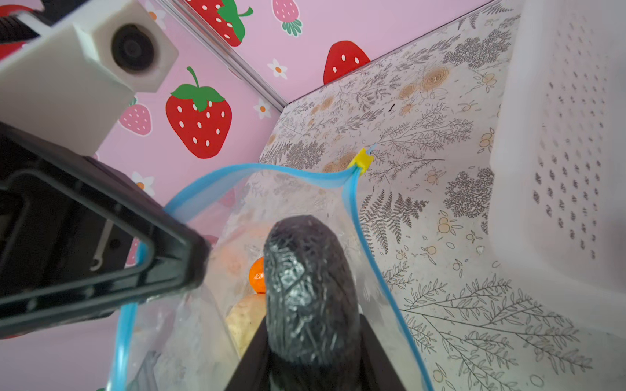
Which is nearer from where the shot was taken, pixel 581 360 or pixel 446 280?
pixel 581 360

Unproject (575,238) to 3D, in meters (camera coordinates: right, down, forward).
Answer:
(0.154, 0.023, 0.143)

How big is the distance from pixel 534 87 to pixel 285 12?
547mm

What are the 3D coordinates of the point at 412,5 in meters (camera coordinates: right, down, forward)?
(0.175, -0.313, 0.422)

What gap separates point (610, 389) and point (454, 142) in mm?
214

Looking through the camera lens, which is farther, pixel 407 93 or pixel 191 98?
pixel 191 98

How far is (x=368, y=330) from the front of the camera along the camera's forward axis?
0.083 m

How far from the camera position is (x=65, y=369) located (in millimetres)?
525

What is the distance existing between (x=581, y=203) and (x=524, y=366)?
0.106m

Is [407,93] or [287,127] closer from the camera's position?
[407,93]

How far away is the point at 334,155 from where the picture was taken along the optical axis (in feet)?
1.472

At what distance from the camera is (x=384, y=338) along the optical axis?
0.749 ft

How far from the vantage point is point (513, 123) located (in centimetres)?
13.9

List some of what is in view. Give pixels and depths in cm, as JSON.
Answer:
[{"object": "black toy vegetable", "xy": [311, 291], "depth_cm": 6.8}]

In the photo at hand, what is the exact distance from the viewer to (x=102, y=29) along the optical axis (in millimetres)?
105

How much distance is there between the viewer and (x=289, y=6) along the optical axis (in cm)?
52.5

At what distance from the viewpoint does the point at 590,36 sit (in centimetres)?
17.8

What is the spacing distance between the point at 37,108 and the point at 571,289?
0.755 ft
